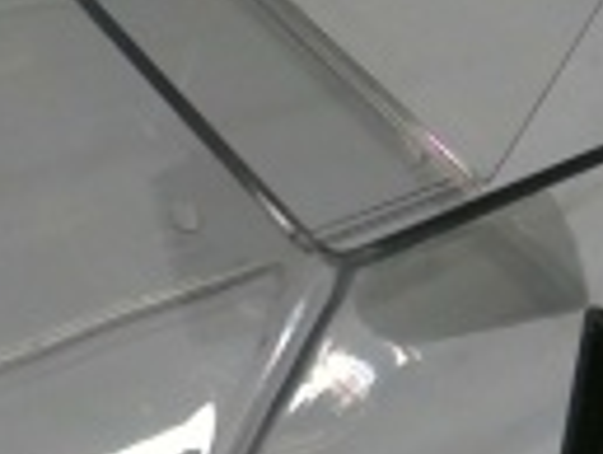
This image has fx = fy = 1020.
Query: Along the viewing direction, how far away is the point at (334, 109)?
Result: About 25.1 centimeters.
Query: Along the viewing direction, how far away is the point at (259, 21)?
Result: About 26.8 centimeters.
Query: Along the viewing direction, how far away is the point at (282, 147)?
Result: About 23.7 centimeters.
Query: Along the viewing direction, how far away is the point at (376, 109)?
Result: About 25.5 centimeters.
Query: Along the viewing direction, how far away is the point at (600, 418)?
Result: About 9.7 centimeters.
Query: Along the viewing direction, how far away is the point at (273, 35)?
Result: About 26.5 centimeters.
